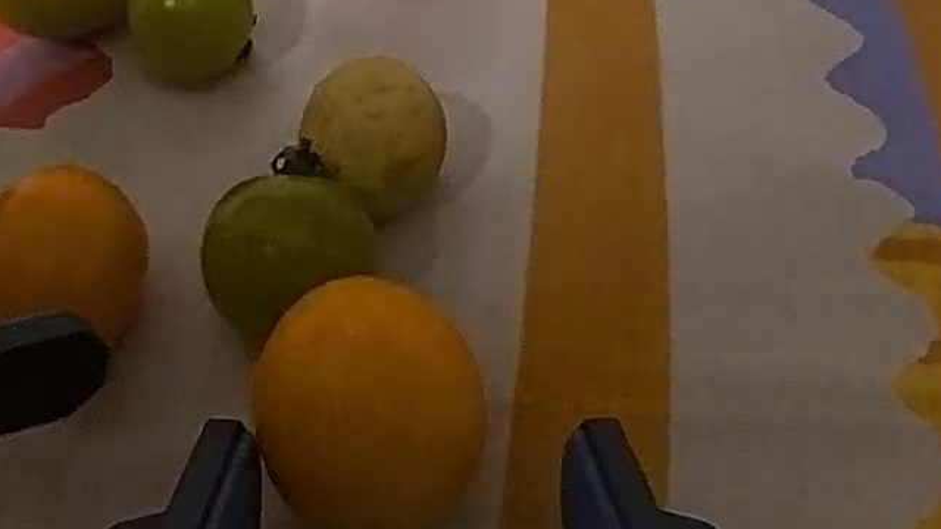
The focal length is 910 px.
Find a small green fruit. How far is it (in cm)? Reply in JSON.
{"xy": [188, 12], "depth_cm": 17.9}
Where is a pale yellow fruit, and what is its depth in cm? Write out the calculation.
Location: (377, 130)
Endpoints: (329, 73), (433, 184)
Size in pixels = sqrt((433 - 329)^2 + (184 - 73)^2) = 152 px
Real size: about 2.6 cm
Distance = focal length * real size / size in pixels = 910 * 2.6 / 152 = 15.6 cm
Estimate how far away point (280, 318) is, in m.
0.14
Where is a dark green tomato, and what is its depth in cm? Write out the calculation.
Location: (288, 252)
Endpoints: (208, 293), (356, 195)
Size in pixels = sqrt((356 - 208)^2 + (293 - 195)^2) = 178 px
Real size: about 2.8 cm
Distance = focal length * real size / size in pixels = 910 * 2.8 / 178 = 14.3 cm
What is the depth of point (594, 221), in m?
0.16
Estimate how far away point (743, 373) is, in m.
0.14
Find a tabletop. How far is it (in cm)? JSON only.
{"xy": [693, 218], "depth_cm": 16.1}
